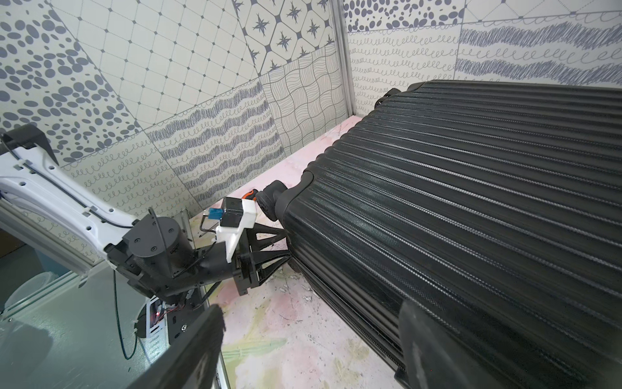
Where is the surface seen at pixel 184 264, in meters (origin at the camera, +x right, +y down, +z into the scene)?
(-0.180, 0.100, 0.318)

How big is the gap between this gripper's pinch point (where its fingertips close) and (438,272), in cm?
12.1

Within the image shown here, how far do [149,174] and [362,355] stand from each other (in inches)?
26.71

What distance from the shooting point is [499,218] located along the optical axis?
0.597ft

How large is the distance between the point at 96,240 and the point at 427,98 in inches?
21.52

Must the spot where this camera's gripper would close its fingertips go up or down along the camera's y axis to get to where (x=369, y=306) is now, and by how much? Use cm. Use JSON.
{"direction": "down", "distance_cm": 5.1}

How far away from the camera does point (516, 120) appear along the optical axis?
26.0 cm

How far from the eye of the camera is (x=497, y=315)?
0.14m

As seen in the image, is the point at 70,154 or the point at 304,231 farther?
the point at 70,154

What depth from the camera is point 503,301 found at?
14.2 centimetres

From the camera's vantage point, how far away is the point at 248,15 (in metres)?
0.60

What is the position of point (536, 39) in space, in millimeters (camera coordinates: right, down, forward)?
(422, -258, 400)

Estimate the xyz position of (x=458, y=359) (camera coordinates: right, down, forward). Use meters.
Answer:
(0.044, 0.046, 0.064)

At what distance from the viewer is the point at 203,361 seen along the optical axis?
0.08 m

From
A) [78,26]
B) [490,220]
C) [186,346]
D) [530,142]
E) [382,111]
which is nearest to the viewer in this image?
[186,346]

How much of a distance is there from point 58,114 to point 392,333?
751mm

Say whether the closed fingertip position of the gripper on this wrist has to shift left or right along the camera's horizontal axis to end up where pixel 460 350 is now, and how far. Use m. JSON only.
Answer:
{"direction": "right", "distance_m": 0.046}

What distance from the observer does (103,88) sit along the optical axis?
1.665ft

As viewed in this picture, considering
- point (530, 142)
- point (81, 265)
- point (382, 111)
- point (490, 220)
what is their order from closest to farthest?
point (490, 220)
point (530, 142)
point (382, 111)
point (81, 265)

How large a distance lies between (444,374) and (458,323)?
0.346ft

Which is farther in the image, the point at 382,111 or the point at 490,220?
the point at 382,111

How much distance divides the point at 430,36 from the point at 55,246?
1.10 metres

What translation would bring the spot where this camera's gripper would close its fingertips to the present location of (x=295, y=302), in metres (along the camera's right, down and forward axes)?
(-0.024, 0.148, 0.319)

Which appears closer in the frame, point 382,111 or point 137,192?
point 382,111

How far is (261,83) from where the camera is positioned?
0.69 metres

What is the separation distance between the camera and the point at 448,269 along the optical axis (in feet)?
0.54

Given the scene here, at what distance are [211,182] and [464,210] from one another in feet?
2.35
